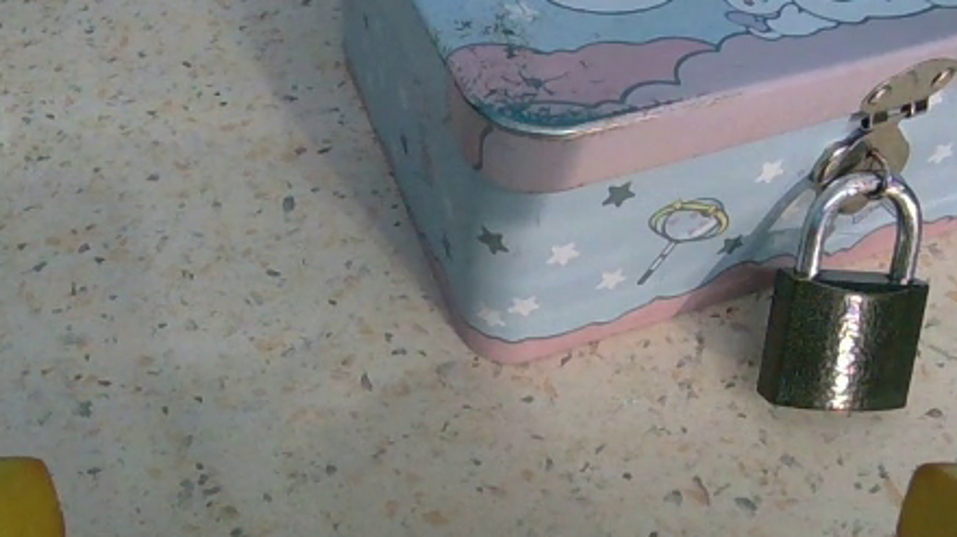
Considering only the image's vertical axis, the way the tiny dark padlock at x=844, y=338 lies from the pale blue cartoon tin at x=725, y=5 is down.
The gripper is, relative to the pale blue cartoon tin at x=725, y=5 in this image, on the left.
Increasing the gripper's distance from the tiny dark padlock at x=844, y=338 requires a lateral move to the left.
